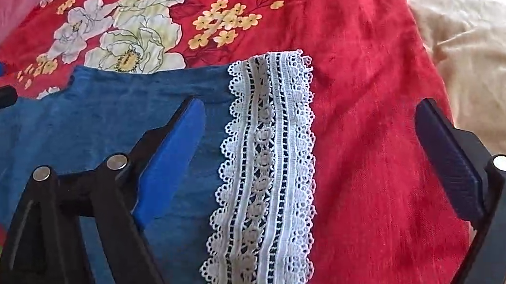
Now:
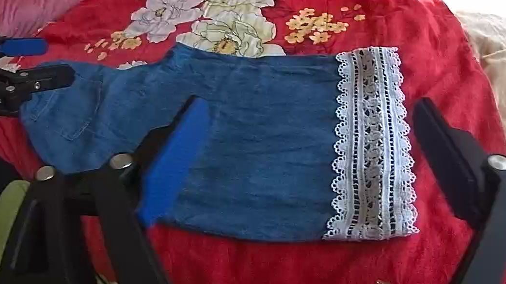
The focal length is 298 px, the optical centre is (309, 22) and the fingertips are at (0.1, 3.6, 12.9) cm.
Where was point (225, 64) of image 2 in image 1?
[120, 85]
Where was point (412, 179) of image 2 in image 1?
[302, 254]
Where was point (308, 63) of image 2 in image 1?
[197, 79]
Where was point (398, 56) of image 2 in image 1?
[305, 63]
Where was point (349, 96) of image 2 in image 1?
[241, 122]
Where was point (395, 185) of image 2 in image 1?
[277, 261]
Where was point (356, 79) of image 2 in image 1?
[252, 98]
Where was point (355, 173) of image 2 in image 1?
[231, 232]
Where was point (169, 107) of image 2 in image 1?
[68, 143]
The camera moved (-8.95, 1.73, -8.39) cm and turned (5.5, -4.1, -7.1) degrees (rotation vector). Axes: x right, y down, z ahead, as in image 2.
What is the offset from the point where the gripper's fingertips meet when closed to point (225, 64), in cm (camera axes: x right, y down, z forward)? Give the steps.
In image 1: (120, 85)
Lens distortion: too large to triangulate
Depth by eye: about 36.3 cm
Right of the camera: about -10.7 cm
Down from the camera: about 5.3 cm
Offset = (right, down, depth) - fingertips = (-10.7, 5.3, 36.3) - (0.1, 3.6, 12.9) = (-10.8, 1.7, 23.4) cm
Between the fingers? no
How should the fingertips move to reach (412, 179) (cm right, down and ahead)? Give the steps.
In image 1: (302, 254)
Lens distortion: too large to triangulate
Depth by eye: about 19.8 cm
Right of the camera: about 7.9 cm
Down from the camera: about 12.2 cm
Offset = (right, down, depth) - fingertips = (7.9, 12.2, 19.8) - (0.1, 3.6, 12.9) = (7.8, 8.6, 6.9) cm
Between the fingers? no
